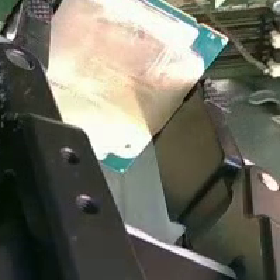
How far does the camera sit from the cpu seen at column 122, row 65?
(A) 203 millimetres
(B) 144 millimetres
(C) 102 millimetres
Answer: (B)
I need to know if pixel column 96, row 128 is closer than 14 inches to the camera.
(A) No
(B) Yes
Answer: (B)
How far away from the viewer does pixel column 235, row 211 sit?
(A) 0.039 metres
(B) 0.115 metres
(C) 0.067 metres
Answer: (B)
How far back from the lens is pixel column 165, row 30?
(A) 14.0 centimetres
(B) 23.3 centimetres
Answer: (A)
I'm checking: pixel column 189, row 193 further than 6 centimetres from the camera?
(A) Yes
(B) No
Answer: (A)
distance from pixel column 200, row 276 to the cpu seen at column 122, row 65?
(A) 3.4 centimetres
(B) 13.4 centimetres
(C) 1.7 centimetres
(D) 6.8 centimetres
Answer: (D)
